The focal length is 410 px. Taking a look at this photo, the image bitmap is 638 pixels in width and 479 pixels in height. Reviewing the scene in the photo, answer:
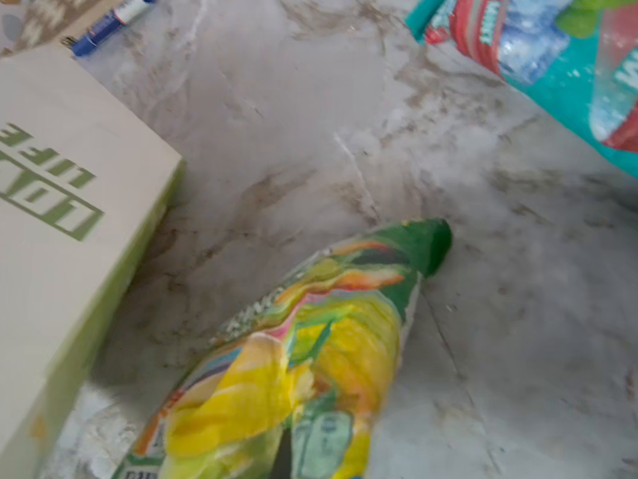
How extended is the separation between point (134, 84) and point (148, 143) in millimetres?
143

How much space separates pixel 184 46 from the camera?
0.35 meters

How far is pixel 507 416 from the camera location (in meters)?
0.15

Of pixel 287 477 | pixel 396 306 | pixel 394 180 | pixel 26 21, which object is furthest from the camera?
pixel 26 21

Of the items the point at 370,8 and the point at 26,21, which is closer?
the point at 370,8

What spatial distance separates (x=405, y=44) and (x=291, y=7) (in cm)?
10.6

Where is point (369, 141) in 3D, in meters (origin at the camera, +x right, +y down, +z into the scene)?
(0.027, -0.050, 0.219)

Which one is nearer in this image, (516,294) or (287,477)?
(287,477)

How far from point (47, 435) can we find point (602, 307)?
203 mm

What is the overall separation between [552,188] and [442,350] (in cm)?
7.6

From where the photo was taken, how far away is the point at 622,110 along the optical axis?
13.7 centimetres

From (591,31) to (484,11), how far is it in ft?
0.14

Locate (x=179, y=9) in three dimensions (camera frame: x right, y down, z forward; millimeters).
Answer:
(-133, -205, 369)

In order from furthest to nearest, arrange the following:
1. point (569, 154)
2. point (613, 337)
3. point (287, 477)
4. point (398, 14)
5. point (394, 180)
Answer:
point (398, 14) → point (394, 180) → point (569, 154) → point (613, 337) → point (287, 477)

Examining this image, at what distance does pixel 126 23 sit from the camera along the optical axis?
41.3cm

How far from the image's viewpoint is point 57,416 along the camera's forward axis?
156mm

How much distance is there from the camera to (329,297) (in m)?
0.11

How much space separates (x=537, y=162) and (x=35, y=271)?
20.7 centimetres

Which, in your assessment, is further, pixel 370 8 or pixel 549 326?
pixel 370 8

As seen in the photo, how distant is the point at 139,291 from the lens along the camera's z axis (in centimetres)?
28.8

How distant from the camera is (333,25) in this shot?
257 millimetres

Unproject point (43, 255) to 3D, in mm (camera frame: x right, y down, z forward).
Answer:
(-113, 6, 162)

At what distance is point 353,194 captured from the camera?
216mm
